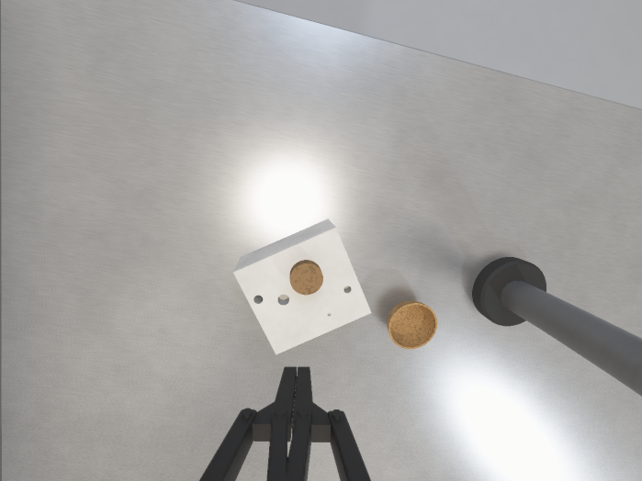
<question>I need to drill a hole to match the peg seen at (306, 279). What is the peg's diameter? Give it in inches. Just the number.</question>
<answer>1.3</answer>
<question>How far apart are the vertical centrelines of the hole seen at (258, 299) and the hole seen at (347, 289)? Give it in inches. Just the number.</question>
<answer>3.7</answer>
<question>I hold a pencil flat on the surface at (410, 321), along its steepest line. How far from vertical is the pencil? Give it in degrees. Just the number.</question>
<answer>90</answer>
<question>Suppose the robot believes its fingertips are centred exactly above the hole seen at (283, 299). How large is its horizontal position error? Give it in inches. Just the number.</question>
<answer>0.7</answer>
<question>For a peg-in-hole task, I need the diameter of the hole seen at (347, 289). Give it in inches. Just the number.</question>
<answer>0.3</answer>
